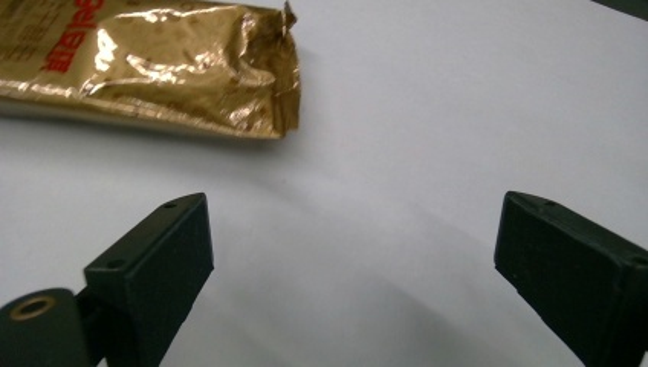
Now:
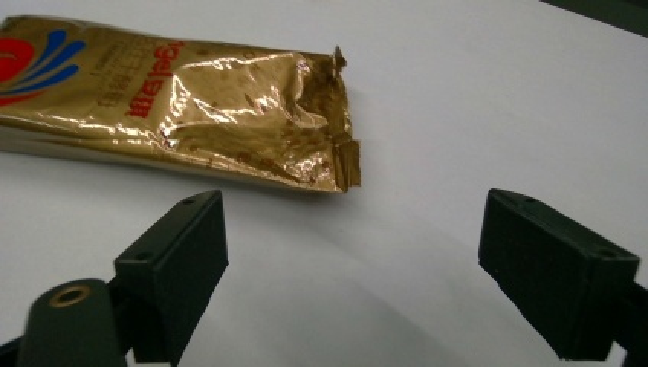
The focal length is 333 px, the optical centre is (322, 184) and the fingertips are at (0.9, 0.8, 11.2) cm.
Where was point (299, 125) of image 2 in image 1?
[244, 83]
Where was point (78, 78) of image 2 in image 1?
out of view
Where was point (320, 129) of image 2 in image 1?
[266, 86]
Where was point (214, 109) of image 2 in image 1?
[148, 65]
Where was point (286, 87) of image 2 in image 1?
[229, 43]
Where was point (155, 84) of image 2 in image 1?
[75, 37]
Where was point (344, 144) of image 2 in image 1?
[285, 93]
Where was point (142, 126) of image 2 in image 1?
[61, 82]
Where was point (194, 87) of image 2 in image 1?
[124, 41]
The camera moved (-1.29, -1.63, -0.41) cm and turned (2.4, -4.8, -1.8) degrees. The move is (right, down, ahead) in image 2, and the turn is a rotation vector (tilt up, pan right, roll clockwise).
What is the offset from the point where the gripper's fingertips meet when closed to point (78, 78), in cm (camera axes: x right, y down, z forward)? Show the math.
Same point in image 1: out of view, so can't triangulate
Depth ≈ 15.3 cm
Right of the camera = (x - centre x) × depth / focal length = (78 - 322) × 15.3 / 333 = -11.2 cm
Down from the camera = (y - centre y) × depth / focal length = (78 - 184) × 15.3 / 333 = -4.9 cm
From the fingertips = (right, down, depth) - fingertips = (-11.2, -4.9, 15.3) - (0.9, 0.8, 11.2) = (-12.1, -5.7, 4.1) cm
Is that point where the fingertips would close? no
